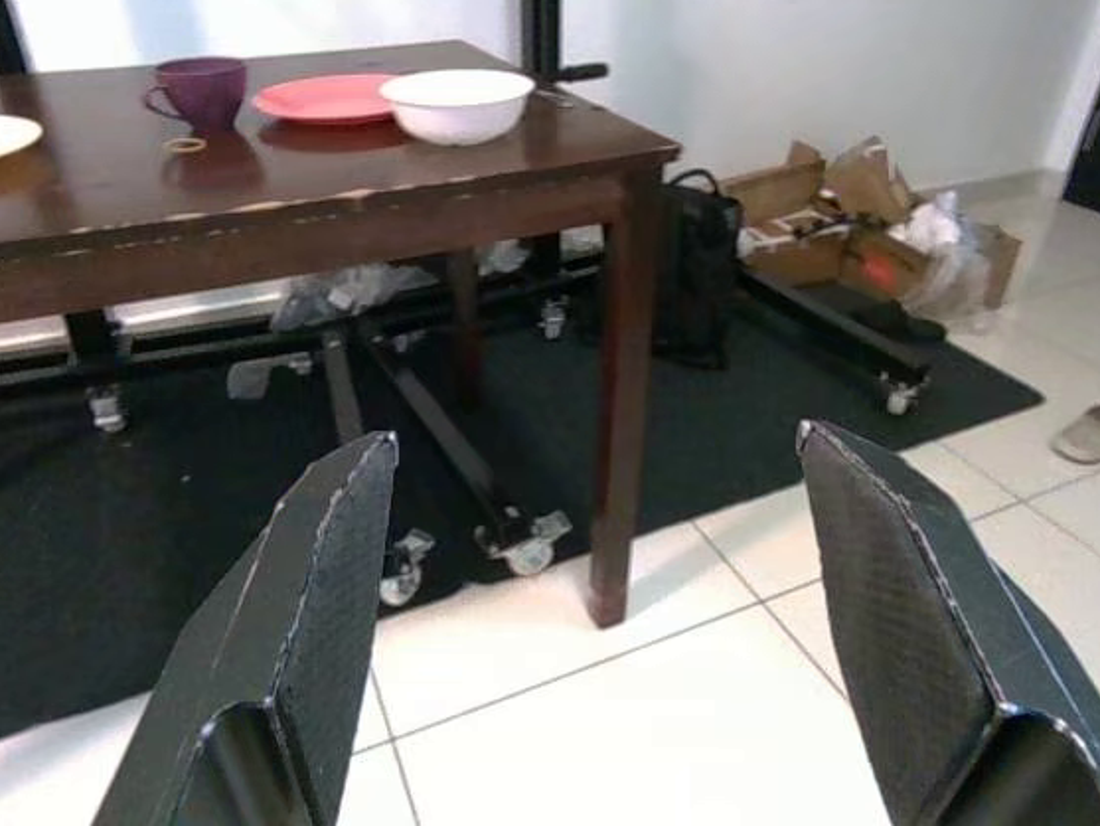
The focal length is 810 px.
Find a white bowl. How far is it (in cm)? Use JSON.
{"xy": [427, 113], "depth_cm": 72.4}
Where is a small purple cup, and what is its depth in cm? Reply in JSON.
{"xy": [202, 89], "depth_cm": 77.0}
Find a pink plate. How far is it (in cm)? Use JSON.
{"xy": [330, 99], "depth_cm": 88.1}
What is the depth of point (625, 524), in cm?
93.0
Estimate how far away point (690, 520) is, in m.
1.184
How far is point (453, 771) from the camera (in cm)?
85.2
